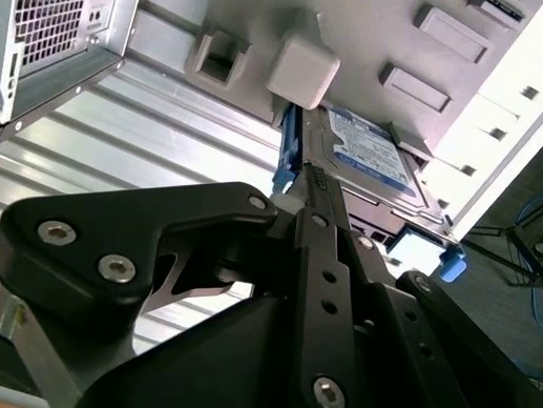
How far away from the viewer does the spot at (411, 371) sit? Measure in centimeters. A rough figure will do. -> About 7 centimeters
How far away from the viewer does the spot at (245, 120) sit? Measure in centimeters. A rough figure will do. -> About 36 centimeters
How far away from the viewer does the spot at (83, 131) sit? Measure in centimeters. A rough figure will do. -> About 38 centimeters
How far away from the viewer does the spot at (134, 277) sit? Measure in centimeters. A rough figure will do. -> About 7 centimeters
How far away from the viewer does the spot at (497, 297) sit? Measure in centimeters. A rough figure will do. -> About 151 centimeters
How far away from the viewer does the spot at (515, 171) sit? Measure in centimeters. A rough figure will do. -> About 37 centimeters
So how far away from us is the spot at (110, 40) in this picture? Measure in centimeters. A rough figure will do. -> About 32 centimeters
how far between the spot at (515, 171) and the spot at (411, 371)
Measure in centimeters. A rough figure will do. -> About 36 centimeters
